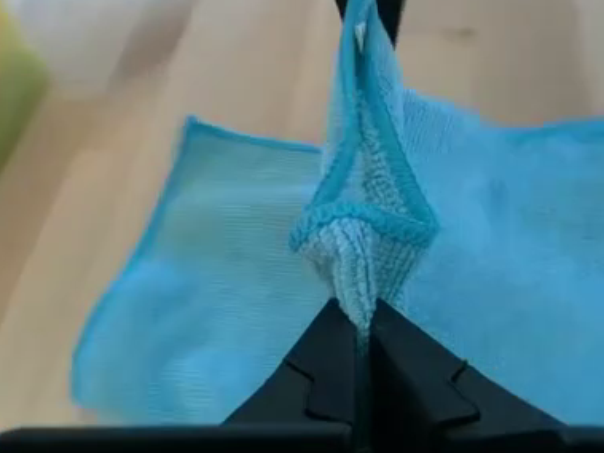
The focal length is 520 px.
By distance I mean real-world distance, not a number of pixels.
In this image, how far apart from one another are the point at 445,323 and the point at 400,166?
2.98 inches

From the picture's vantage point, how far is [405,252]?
0.114 metres

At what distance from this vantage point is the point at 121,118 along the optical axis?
12.80 inches

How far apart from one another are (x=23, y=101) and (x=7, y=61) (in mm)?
28

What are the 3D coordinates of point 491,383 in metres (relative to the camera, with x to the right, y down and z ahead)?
(0.026, 0.021, 0.069)

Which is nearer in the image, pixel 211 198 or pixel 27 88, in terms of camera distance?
pixel 211 198

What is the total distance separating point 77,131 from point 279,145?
0.495 feet

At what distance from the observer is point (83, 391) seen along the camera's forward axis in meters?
0.224

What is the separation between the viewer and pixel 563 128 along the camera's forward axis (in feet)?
0.688

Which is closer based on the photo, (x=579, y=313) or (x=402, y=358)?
(x=402, y=358)

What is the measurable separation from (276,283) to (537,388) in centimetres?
10.8

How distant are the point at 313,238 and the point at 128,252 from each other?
177 mm

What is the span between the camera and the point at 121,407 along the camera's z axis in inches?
8.28

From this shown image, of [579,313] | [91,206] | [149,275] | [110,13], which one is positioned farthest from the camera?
[110,13]

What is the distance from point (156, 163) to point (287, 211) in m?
0.098

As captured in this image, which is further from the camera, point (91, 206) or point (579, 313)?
point (91, 206)

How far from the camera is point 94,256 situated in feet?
0.883

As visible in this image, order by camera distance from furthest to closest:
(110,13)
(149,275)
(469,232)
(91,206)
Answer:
(110,13), (91,206), (149,275), (469,232)

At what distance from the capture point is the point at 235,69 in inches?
12.38

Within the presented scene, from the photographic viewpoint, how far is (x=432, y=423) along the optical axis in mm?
59

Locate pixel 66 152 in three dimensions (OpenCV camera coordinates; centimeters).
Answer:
(-14.8, -4.6, 32.6)

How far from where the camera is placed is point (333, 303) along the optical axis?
101 mm

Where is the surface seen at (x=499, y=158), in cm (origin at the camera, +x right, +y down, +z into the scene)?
(8.0, -2.7, 21.0)
